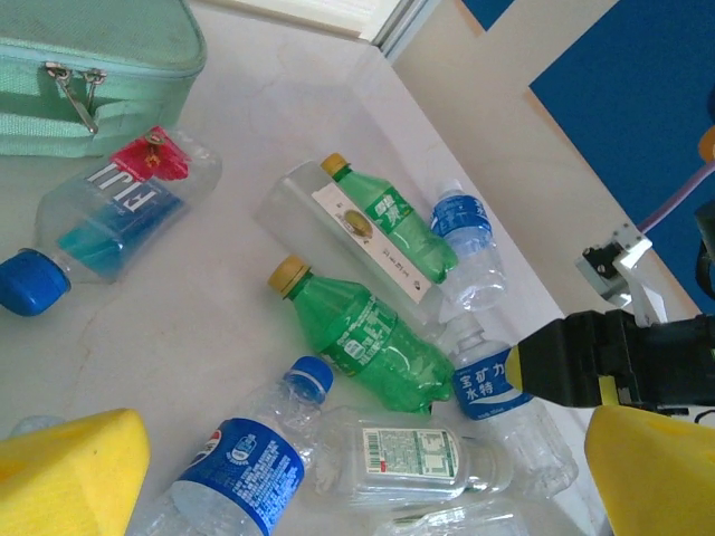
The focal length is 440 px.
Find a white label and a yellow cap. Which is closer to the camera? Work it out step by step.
White label: at (375, 245), depth: about 36.3 cm
Yellow cap: at (292, 270), depth: about 31.8 cm
Compare the depths: 31.8 < 36.3
Answer: yellow cap
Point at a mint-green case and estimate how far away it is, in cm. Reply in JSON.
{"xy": [95, 72], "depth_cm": 25.7}
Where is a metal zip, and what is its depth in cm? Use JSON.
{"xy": [58, 72], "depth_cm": 24.5}
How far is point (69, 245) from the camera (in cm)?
23.9
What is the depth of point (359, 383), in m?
0.35
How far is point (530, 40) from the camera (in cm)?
63.2
